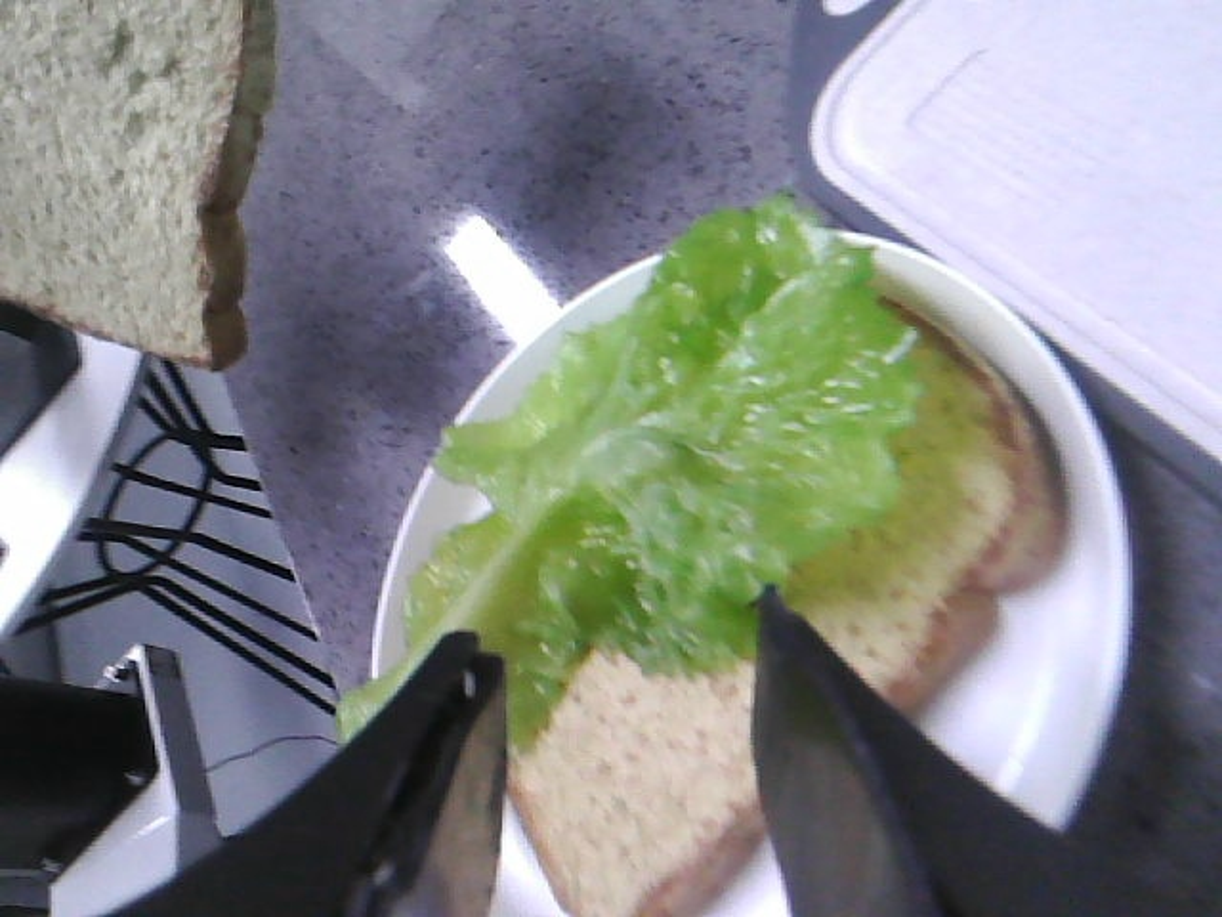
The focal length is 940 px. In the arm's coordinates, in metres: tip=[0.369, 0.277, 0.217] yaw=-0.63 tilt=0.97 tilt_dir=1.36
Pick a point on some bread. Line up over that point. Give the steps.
Bread: at (134, 104)
Where the gripper would land: (880, 788)
Offset right in the picture ≈ -0.117 m
Offset up in the picture ≈ 0.151 m
Picture right, in the arm's axes = (cos(yaw), sin(yaw)) = (cos(-0.63), sin(-0.63)) = (0.808, -0.589)
Picture up, in the arm's axes = (-sin(yaw), cos(yaw)) = (0.589, 0.808)
Move = offset right × picture right + offset up × picture up = -0.117 × (0.808, -0.589) + 0.151 × (0.589, 0.808) = (-0.006, 0.191) m
New position = tip + move = (0.369, 0.277) + (-0.006, 0.191) = (0.363, 0.468) m
Length of the move = √((-0.006)² + 0.191²) = 0.191 m
Lined up before the move (within 0.02 m)? 0.191 ≥ 0.02, so no
